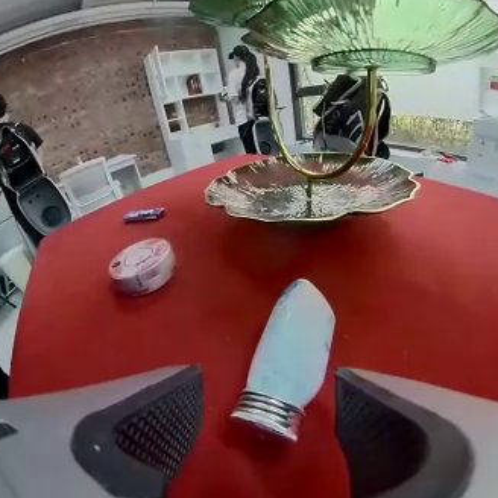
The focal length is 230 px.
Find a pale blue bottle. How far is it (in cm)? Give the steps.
Pixel: (292, 334)
Endpoints: (257, 345), (325, 372)
Span in the image = sqrt((325 - 257)^2 + (372 - 345)^2) = 73 px
Actual span: about 3.8 cm
Distance = focal length * actual span / span in the image = 230 * 3.8 / 73 = 12.0 cm
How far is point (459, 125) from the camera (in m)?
1.70
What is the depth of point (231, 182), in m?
0.31
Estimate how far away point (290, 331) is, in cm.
11.4
